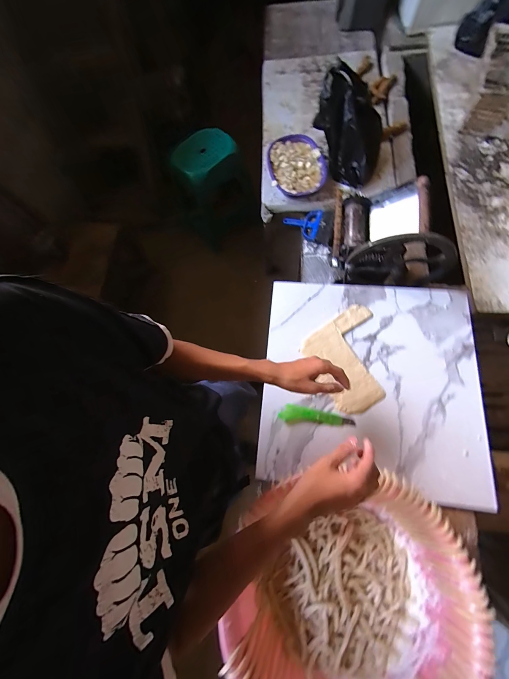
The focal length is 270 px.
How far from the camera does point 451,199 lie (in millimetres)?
1024

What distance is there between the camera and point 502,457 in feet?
2.936

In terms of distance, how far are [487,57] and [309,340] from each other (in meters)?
1.319

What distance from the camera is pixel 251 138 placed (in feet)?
4.444

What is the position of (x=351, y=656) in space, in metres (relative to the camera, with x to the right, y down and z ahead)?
(0.181, 0.594, 0.499)

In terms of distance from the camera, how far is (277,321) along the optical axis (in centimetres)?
70.7

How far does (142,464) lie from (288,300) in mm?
539

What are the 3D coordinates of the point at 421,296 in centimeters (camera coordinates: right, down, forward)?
(43.7, -11.2, 70.0)

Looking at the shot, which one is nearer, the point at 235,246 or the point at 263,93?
the point at 263,93

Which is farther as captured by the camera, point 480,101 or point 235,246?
point 235,246

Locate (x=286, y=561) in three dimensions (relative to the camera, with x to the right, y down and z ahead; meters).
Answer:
(0.066, 0.455, 0.547)

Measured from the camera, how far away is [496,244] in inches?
37.42

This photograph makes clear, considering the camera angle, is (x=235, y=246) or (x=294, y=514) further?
(x=235, y=246)

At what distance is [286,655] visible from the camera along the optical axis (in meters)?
0.483

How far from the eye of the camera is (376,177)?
1.096 m

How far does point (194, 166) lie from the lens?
4.502 ft

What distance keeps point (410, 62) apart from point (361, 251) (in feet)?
4.533

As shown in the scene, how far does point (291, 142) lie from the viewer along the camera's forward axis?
1133 millimetres

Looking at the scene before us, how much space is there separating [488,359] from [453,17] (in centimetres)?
160.9

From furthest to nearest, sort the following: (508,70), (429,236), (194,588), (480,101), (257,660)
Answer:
(508,70) > (480,101) > (429,236) > (257,660) > (194,588)

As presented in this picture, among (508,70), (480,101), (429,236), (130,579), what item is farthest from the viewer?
(508,70)

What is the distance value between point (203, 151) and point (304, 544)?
1.613 m

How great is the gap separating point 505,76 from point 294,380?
1.679 metres
